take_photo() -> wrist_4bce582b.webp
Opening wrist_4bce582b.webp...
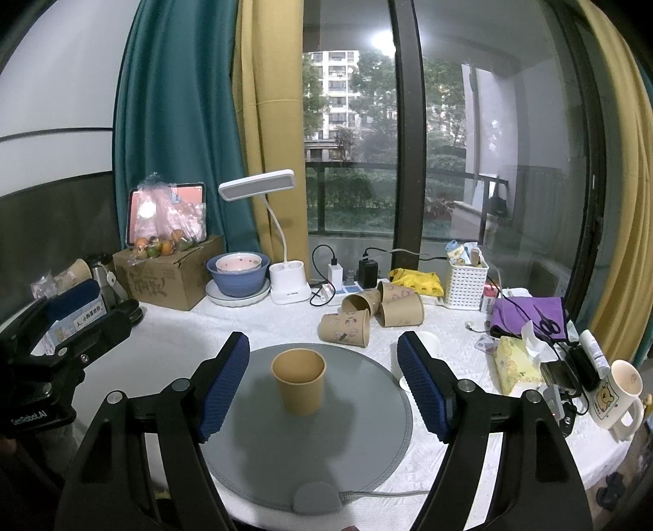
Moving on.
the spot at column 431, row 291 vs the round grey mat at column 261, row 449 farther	the spot at column 431, row 291
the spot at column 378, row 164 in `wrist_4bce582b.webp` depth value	68 cm
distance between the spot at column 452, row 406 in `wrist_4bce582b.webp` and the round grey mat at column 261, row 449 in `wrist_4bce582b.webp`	29 cm
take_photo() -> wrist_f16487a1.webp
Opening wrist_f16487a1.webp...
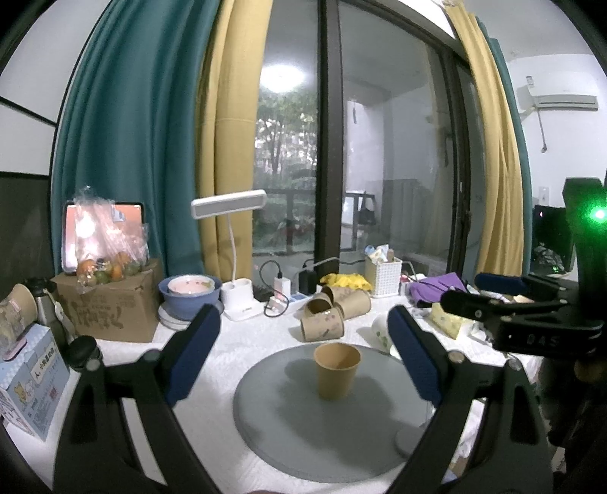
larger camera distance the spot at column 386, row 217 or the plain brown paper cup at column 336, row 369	the spot at column 386, row 217
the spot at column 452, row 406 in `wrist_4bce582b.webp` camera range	6 cm
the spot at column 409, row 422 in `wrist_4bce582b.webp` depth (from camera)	28 cm
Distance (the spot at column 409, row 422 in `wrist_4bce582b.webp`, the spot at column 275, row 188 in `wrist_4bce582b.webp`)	46 cm
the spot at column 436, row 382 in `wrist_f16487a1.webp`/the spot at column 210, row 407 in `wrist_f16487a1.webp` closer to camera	the spot at column 436, row 382 in `wrist_f16487a1.webp`
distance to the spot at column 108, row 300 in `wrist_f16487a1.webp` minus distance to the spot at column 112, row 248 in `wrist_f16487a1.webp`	-8 cm
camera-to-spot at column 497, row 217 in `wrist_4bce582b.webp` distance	68 cm
